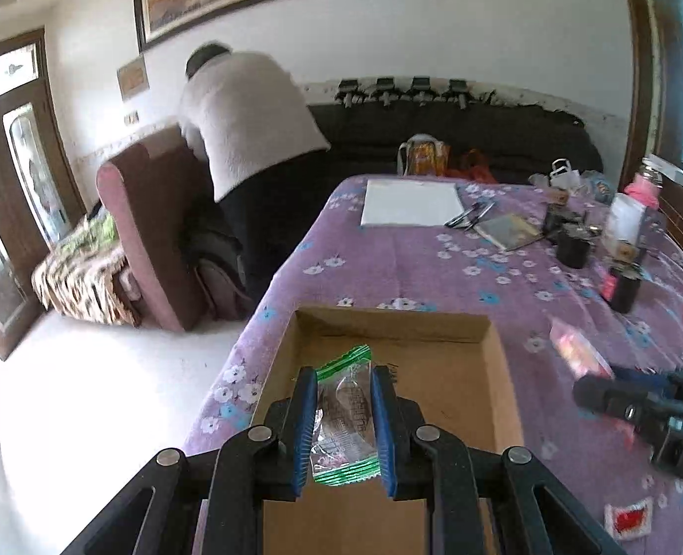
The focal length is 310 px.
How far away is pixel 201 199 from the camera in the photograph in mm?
1304

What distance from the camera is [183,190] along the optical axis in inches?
46.59

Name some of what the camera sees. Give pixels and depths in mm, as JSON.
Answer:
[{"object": "open cardboard tray", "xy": [499, 368], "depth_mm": 243}]

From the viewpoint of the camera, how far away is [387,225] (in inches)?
20.08

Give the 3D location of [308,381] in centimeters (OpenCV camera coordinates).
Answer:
(-1.2, 3.7, 10.5)

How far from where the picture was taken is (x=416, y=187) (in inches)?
24.05

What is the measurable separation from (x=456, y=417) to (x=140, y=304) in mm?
1532

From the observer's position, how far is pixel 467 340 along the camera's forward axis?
29.4 centimetres

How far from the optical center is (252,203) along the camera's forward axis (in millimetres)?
864

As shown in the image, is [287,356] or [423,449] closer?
[423,449]

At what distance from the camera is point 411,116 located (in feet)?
4.242

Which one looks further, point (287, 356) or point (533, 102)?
point (533, 102)

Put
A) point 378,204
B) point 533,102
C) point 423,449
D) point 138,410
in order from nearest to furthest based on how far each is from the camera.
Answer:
1. point 423,449
2. point 378,204
3. point 138,410
4. point 533,102

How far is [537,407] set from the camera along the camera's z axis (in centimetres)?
22.9

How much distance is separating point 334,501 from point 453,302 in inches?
10.17

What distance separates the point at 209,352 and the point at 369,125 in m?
1.292

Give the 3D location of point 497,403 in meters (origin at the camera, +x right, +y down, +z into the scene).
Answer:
(0.139, 0.110, 0.229)

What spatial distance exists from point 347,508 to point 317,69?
177.8cm
